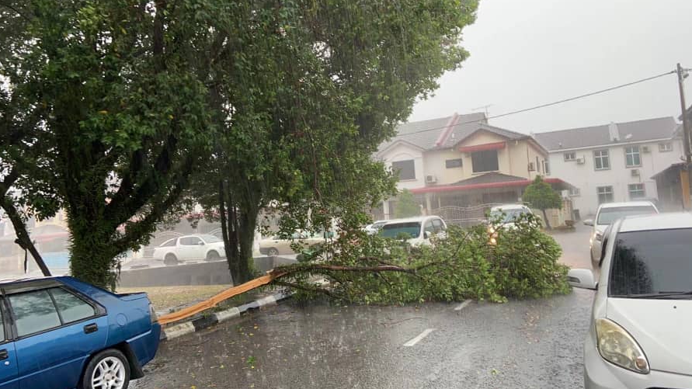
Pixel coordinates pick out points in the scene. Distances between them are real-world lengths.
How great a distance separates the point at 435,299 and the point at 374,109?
467 cm

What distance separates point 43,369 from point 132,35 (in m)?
5.07

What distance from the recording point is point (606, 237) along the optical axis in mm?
5064

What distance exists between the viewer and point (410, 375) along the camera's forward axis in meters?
5.40

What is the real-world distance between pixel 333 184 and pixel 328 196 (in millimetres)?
260

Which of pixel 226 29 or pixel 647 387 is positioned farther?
pixel 226 29

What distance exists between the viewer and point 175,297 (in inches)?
580

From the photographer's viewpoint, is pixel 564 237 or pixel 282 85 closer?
pixel 282 85

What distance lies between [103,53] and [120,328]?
13.6ft

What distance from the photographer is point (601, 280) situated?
13.9ft

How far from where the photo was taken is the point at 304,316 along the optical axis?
30.8 feet

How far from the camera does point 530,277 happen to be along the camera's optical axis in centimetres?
974

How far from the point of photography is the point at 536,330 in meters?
7.11

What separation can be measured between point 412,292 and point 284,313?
260cm

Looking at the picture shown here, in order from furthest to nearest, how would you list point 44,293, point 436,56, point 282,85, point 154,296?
point 154,296, point 436,56, point 282,85, point 44,293

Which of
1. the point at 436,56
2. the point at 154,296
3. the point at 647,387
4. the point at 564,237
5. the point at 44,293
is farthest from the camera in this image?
the point at 564,237

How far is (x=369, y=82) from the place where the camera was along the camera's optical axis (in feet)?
36.9

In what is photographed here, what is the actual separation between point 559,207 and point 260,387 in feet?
90.7

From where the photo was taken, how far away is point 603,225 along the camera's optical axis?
14117 millimetres

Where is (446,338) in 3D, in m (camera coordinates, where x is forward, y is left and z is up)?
(6.90, -1.40, -2.01)

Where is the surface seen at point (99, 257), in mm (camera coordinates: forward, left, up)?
(8514, 4264, -1088)

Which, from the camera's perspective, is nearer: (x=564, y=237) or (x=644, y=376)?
(x=644, y=376)

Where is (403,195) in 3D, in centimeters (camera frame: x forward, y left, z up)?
(3298, -383, -5)
